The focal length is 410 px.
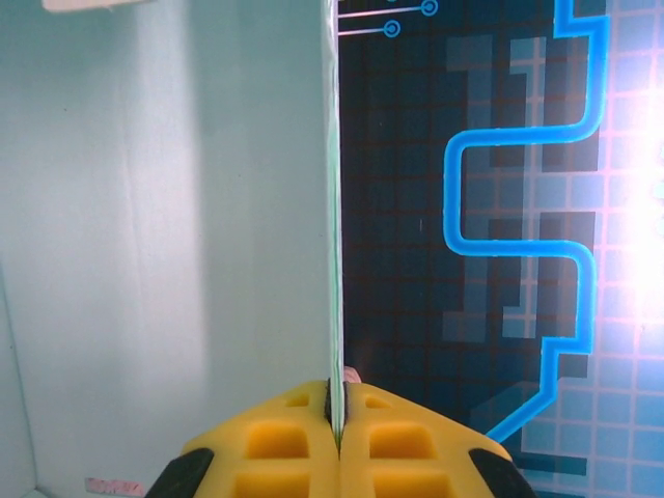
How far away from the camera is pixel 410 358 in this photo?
0.458m

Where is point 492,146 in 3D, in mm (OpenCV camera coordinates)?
(165, -111, 421)

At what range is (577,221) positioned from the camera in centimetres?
41.3

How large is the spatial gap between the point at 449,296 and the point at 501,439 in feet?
0.559

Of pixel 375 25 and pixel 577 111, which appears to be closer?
pixel 577 111

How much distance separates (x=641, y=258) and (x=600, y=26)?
23.3 centimetres

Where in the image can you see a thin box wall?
(334, 208)

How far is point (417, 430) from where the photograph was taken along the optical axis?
0.070 meters

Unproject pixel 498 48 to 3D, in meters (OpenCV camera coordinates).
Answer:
(0.168, -0.209, 0.411)

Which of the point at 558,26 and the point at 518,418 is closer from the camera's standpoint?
the point at 558,26

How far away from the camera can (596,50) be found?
395mm

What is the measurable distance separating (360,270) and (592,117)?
11.09 inches

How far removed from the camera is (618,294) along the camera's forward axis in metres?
0.412

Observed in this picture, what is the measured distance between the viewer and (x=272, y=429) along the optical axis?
7.1 cm

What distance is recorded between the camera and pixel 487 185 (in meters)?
0.426

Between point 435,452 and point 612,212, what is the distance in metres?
0.437

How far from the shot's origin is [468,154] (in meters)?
0.426
